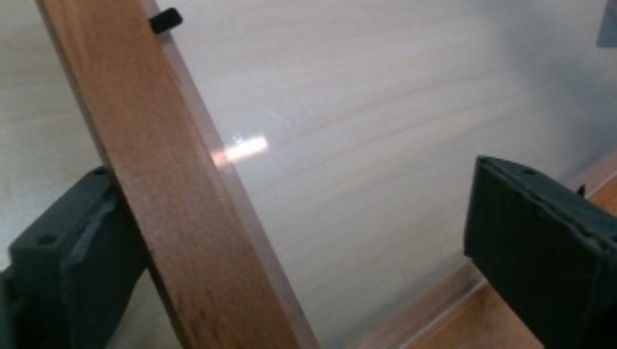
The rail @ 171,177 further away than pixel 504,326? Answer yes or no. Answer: no
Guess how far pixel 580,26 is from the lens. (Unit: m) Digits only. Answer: 0.299
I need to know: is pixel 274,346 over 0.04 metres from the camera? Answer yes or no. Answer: yes
